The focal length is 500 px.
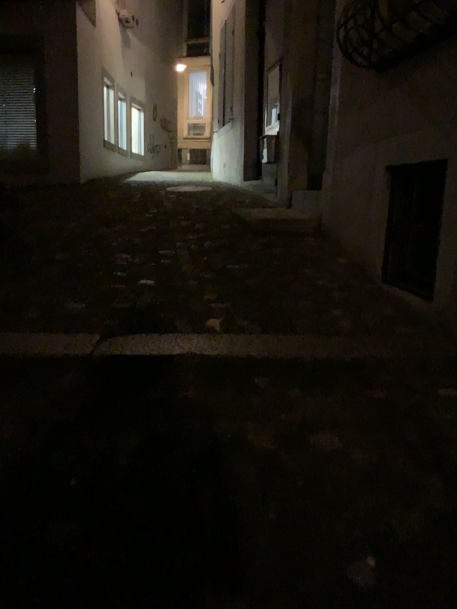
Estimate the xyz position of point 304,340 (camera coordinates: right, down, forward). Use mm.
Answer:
(362, 199, 2365)

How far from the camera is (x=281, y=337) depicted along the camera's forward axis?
2.36m

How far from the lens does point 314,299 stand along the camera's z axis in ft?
9.64

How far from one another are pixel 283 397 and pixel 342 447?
1.13ft

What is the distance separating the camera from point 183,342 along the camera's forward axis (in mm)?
2264

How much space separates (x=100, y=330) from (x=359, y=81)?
2.56 metres

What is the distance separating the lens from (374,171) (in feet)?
11.0

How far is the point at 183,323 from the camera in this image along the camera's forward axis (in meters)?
2.52

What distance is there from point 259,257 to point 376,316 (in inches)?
47.4

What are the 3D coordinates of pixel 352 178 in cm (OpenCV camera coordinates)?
(92, -88, 371)

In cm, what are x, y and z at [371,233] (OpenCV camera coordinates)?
(97, -44, 341)

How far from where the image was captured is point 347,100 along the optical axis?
3.75 metres

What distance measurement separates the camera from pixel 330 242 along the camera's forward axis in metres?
4.17

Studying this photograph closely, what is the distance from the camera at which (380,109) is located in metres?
3.22

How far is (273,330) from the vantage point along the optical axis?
2490mm
